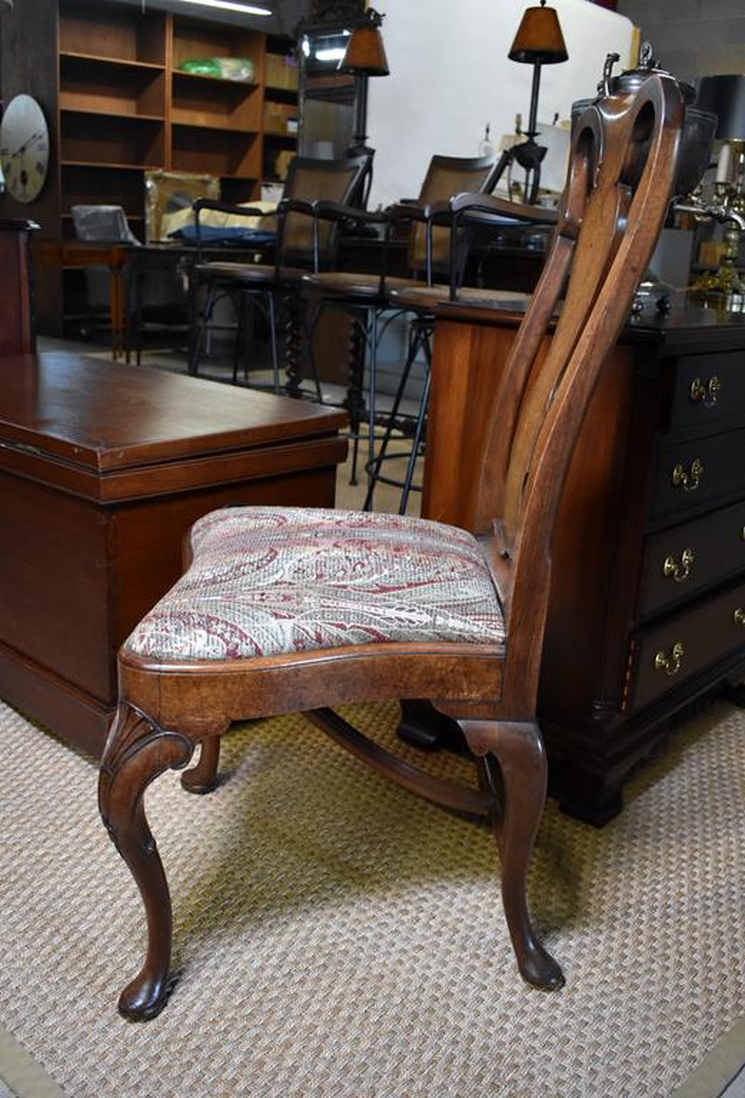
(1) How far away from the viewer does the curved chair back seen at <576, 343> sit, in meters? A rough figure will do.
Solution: Roughly 1.70 m
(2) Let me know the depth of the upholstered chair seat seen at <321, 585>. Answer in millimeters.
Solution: Roughly 1740 mm
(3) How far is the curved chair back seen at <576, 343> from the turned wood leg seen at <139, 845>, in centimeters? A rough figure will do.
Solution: Roughly 73 cm
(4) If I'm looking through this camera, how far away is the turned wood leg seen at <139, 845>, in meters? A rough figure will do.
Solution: Roughly 1.70 m
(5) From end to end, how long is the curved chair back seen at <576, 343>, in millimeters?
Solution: Roughly 708 mm
